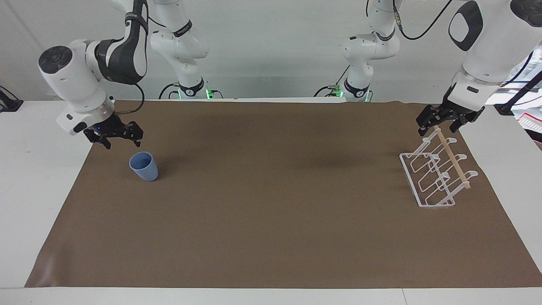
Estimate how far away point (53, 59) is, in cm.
55.2
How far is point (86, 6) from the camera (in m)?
1.444
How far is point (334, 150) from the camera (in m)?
1.086
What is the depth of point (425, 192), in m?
0.971
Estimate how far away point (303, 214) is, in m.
0.920
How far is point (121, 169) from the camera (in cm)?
101.3
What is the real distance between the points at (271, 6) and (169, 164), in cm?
107.4
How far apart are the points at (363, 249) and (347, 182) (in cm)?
25.0
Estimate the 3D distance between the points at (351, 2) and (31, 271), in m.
1.837
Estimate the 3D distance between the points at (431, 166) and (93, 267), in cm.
124.8
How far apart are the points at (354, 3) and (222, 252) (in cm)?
148.3
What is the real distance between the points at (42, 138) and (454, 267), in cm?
161.5
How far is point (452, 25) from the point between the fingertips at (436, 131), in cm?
27.8
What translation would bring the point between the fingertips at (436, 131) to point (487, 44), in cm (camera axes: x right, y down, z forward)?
-4.9, -14.8, -23.3
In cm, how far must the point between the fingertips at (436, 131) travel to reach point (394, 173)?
31.9
